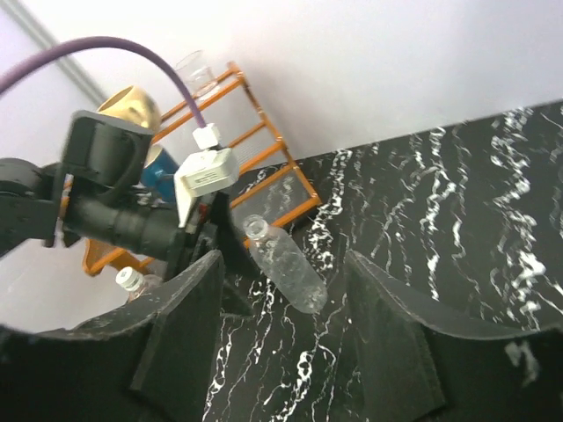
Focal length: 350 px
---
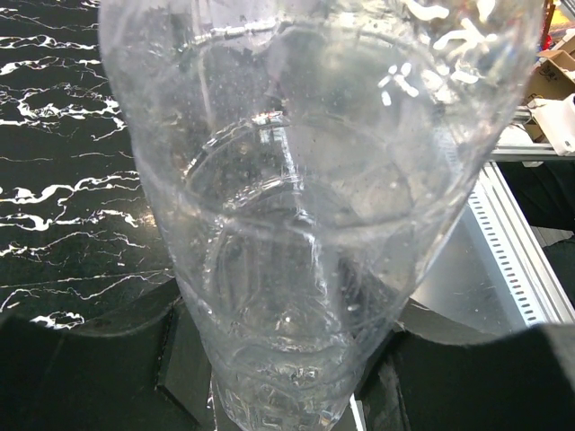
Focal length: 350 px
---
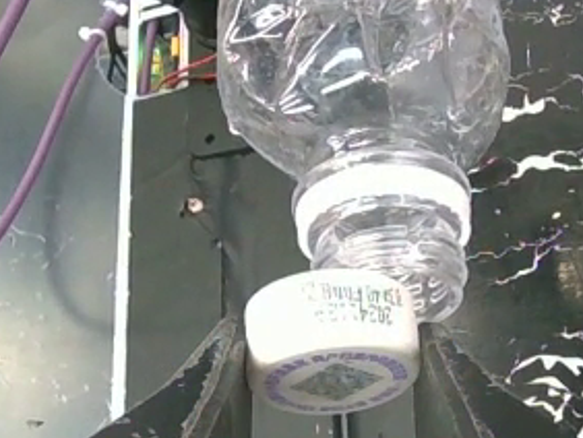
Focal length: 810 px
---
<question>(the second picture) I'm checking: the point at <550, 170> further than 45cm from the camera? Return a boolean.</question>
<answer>true</answer>
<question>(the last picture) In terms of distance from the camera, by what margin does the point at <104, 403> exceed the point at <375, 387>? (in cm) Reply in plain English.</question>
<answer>Roughly 32.3cm farther from the camera.</answer>
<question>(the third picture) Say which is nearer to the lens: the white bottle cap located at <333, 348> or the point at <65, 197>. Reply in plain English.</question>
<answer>the white bottle cap located at <333, 348></answer>
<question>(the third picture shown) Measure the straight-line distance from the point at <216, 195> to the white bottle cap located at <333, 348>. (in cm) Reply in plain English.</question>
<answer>Somewhere around 36.3cm.</answer>
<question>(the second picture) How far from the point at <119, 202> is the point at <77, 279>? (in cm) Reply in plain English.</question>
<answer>I get 11.3cm.</answer>
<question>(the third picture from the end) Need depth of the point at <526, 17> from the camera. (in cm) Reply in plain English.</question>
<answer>54.7cm or so.</answer>
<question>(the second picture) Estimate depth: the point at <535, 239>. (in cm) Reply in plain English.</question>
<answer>Roughly 66.8cm.</answer>
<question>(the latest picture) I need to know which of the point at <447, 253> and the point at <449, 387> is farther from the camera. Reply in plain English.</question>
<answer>It would be the point at <447, 253>.</answer>
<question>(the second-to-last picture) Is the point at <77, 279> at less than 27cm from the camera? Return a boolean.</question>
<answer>false</answer>
